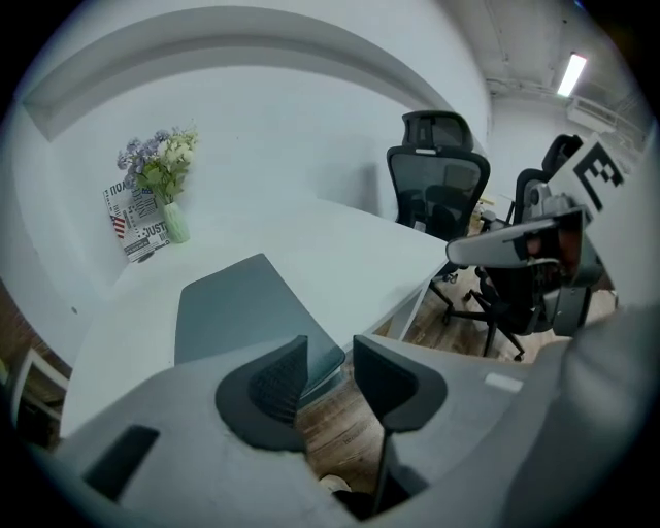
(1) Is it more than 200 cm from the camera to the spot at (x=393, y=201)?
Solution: no
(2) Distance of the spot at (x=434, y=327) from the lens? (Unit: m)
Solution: I'd estimate 0.911 m.
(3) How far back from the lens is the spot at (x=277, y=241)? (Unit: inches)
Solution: 13.0 in from the camera.
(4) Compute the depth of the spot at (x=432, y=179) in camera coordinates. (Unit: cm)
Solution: It's roughly 58.5 cm from the lens.
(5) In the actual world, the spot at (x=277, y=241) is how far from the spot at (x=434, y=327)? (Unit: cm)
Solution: roughly 113.3 cm
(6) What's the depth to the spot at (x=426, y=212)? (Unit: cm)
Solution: Close to 70.3 cm.
